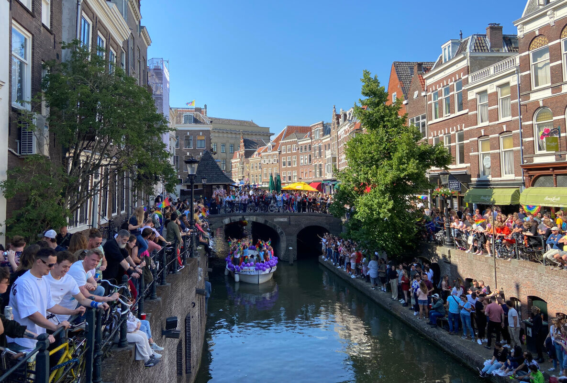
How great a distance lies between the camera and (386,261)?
898 inches

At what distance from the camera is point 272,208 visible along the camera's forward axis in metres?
35.9

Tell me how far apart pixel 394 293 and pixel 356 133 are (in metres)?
8.71

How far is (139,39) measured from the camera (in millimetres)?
25016

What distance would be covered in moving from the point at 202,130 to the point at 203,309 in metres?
41.1

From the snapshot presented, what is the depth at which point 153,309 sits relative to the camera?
7.40m

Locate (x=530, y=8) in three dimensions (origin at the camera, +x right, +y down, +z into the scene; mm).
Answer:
(11311, -8363, 19391)

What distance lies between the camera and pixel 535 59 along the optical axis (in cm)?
1905

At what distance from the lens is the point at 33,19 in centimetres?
1085

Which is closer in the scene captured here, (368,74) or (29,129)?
(29,129)

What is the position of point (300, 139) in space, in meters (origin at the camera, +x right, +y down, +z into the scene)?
(2.93, -8.90, 71.94)

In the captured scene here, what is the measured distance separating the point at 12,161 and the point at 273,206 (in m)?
26.6

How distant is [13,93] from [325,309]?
16.4m

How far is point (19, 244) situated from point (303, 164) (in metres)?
64.3

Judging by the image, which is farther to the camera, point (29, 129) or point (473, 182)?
point (473, 182)

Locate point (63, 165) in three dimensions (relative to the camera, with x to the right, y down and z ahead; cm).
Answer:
(-606, -72, 1168)

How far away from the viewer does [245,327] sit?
19.0m

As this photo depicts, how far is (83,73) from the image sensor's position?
436 inches

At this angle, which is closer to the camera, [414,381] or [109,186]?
[414,381]

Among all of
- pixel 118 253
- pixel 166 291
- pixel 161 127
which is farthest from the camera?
pixel 161 127

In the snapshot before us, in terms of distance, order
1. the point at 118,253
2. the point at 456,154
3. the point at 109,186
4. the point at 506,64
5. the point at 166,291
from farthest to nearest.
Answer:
the point at 456,154 > the point at 506,64 > the point at 109,186 > the point at 166,291 > the point at 118,253

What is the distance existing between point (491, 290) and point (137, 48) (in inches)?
839

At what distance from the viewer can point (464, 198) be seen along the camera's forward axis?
23.0 metres
